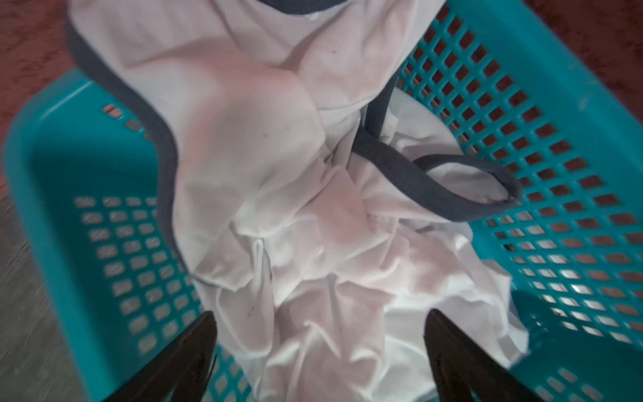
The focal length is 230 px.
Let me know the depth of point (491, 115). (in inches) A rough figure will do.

Looks like 6 in.

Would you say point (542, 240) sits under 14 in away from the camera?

yes

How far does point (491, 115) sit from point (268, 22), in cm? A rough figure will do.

Straight line: 15 cm.

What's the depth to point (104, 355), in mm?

104 mm from the camera.

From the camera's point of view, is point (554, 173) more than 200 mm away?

no

